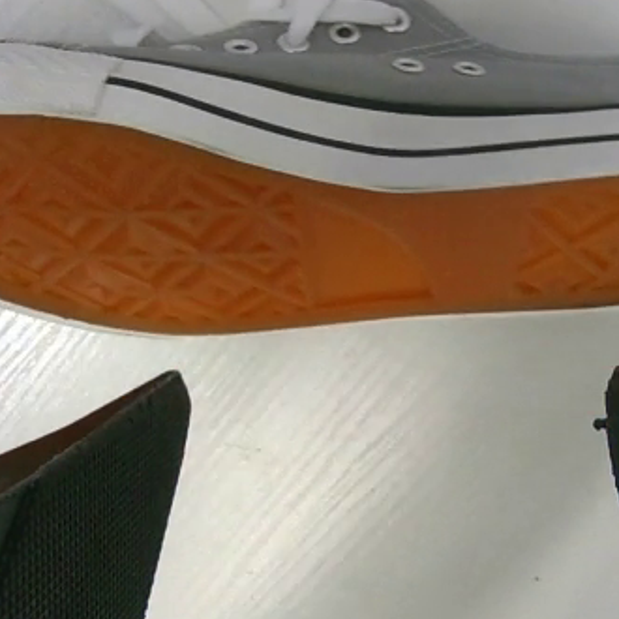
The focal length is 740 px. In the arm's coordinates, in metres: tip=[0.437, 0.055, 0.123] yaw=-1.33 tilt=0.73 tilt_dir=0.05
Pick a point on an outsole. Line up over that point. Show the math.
Outsole: pixel (115, 226)
Where the gripper would land: (352, 318)
Gap right in the image ≈ -0.062 m
Gap up in the image ≈ 0.030 m
Image right, in the arm's axes = (cos(yaw), sin(yaw)) = (cos(-1.33), sin(-1.33)) = (0.238, -0.971)
Image up, in the arm's axes = (-sin(yaw), cos(yaw)) = (0.971, 0.238)
Move = gap right · image right + gap up · image up = -0.062 · (0.238, -0.971) + 0.030 · (0.971, 0.238) = (0.014, 0.067) m
Goal = tip + move = (0.437, 0.055) + (0.014, 0.067) = (0.451, 0.122) m
Length of the move = √(0.014² + 0.067²) = 0.068 m
Lined up already (within 0.02 m)? 0.068 ≥ 0.02, so no
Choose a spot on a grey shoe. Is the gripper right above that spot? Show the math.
Grey shoe: pixel (361, 160)
Where the gripper would land: (352, 318)
Gap right in the image ≈ -0.001 m
Gap up in the image ≈ 0.046 m
Image right, in the arm's axes = (cos(yaw), sin(yaw)) = (cos(-1.33), sin(-1.33)) = (0.238, -0.971)
Image up, in the arm's axes = (-sin(yaw), cos(yaw)) = (0.971, 0.238)
Move = gap right · image right + gap up · image up = -0.001 · (0.238, -0.971) + 0.046 · (0.971, 0.238) = (0.044, 0.012) m
Goal = tip + move = (0.437, 0.055) + (0.044, 0.012) = (0.481, 0.067) m
Length of the move = √(0.044² + 0.012²) = 0.046 m
Lined up (within 0.02 m)? 0.046 ≥ 0.02, so no
